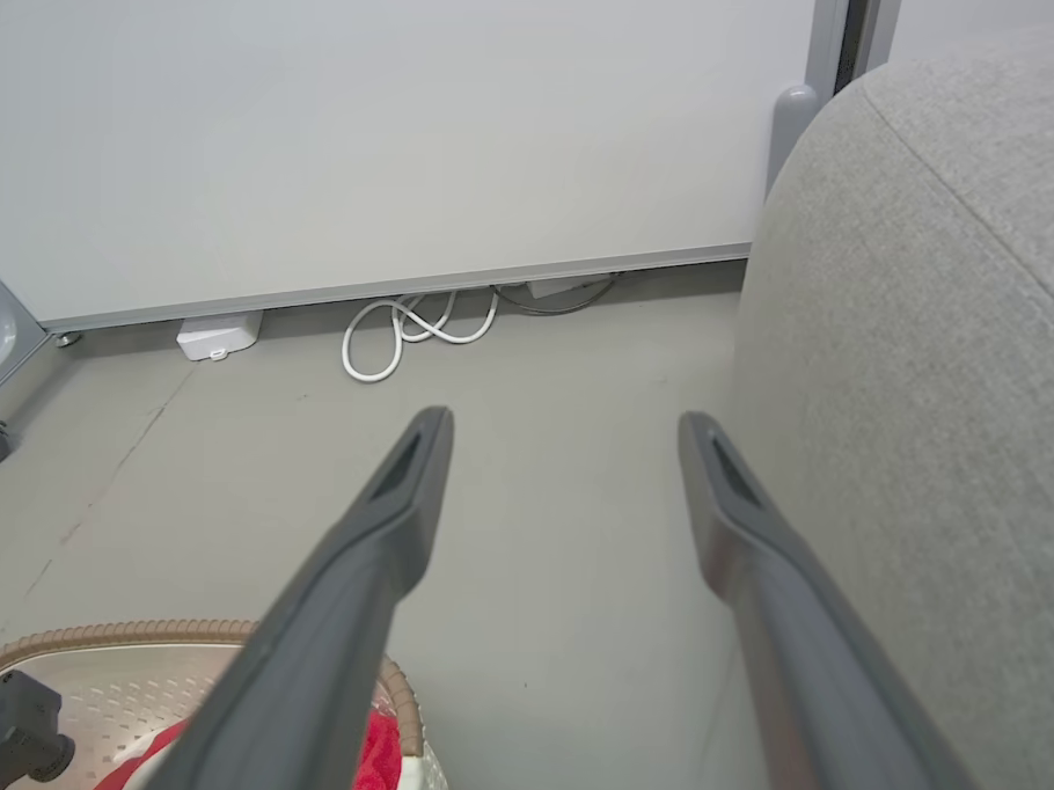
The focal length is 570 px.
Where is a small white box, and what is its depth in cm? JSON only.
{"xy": [220, 331], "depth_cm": 74.3}
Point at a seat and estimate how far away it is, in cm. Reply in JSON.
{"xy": [1051, 392], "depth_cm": 13.1}
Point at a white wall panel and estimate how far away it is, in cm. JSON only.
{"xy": [356, 137], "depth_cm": 56.3}
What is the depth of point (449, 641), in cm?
44.7
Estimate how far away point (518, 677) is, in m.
0.422
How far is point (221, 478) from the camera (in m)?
0.600
